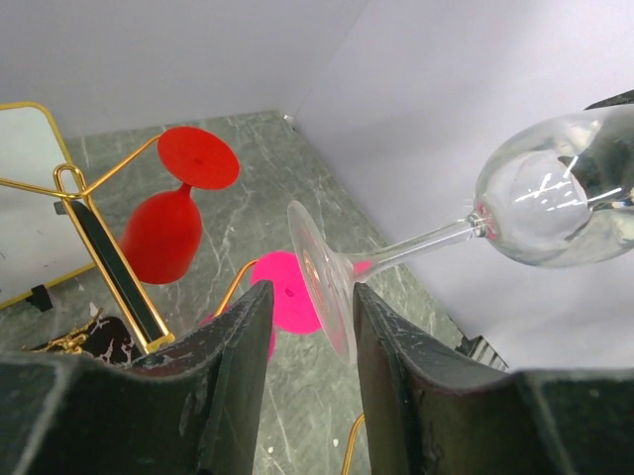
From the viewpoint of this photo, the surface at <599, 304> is 72 cm away.
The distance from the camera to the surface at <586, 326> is 74 cm.
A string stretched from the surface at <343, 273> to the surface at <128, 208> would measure 55 cm.
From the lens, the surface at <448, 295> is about 91 cm away.
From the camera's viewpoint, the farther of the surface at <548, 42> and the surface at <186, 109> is the surface at <186, 109>.
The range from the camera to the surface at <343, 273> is 15 cm.
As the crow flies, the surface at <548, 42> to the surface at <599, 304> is 48 cm.
